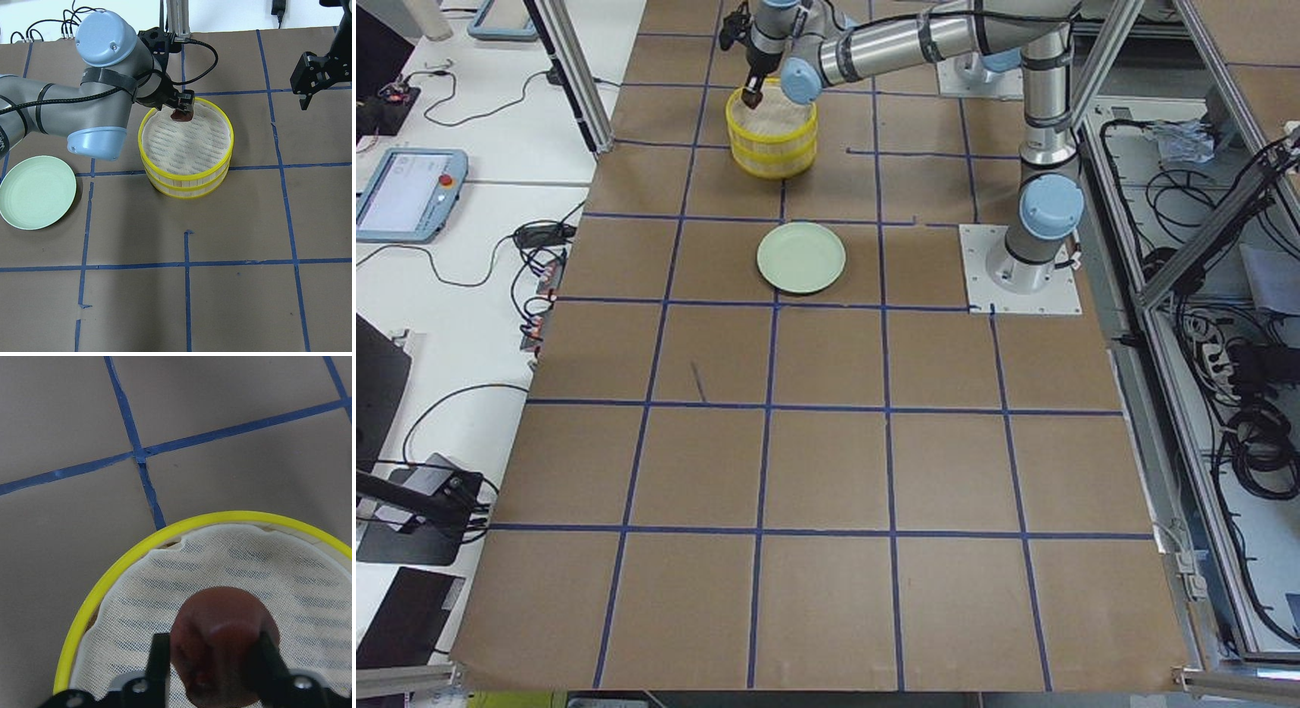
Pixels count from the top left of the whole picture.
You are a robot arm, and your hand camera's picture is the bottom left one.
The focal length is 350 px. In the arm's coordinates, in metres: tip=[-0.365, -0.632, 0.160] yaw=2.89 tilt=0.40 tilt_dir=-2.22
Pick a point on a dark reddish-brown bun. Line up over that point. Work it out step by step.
Dark reddish-brown bun: pixel (224, 650)
Where the gripper would land: (210, 655)
Gap right in the picture: about 0.001 m
Gap up in the picture: about 0.003 m
Picture right, in the arm's axes = (cos(yaw), sin(yaw)) = (cos(2.89), sin(2.89)) = (-0.969, 0.249)
Picture up, in the arm's axes = (-sin(yaw), cos(yaw)) = (-0.249, -0.969)
Move = gap right * picture right + gap up * picture up = 0.001 * (-0.969, 0.249) + 0.003 * (-0.249, -0.969) = (-0.002, -0.003) m
New position = tip + move = (-0.365, -0.632) + (-0.002, -0.003) = (-0.367, -0.635) m
Length of the move = sqrt((-0.002)^2 + (-0.003)^2) = 0.004 m
Already lined up (within 0.02 m)? 0.004 < 0.02, so yes
